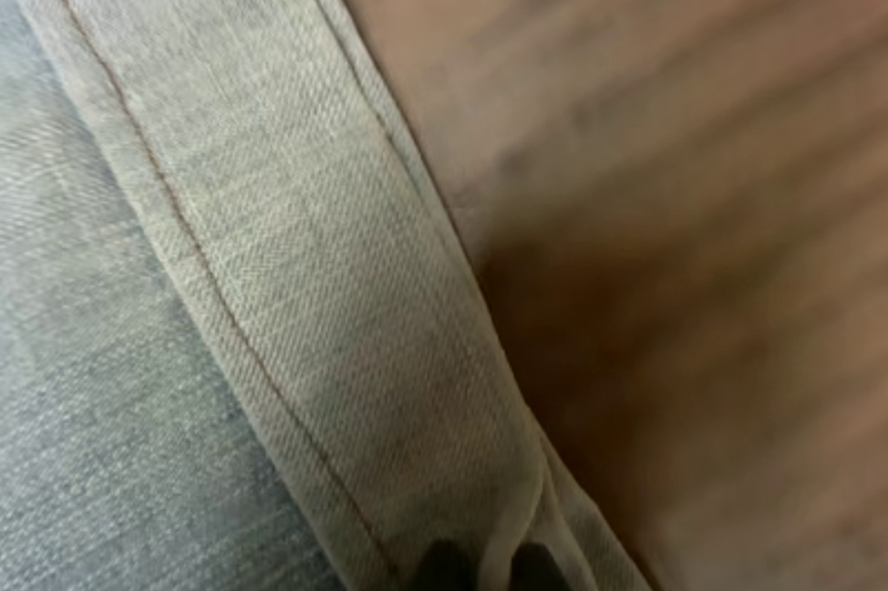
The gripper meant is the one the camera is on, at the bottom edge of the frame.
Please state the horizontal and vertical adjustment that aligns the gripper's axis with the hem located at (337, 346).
left 2.2 cm, then up 2.3 cm

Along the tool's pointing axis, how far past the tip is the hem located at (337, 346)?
2.3 cm

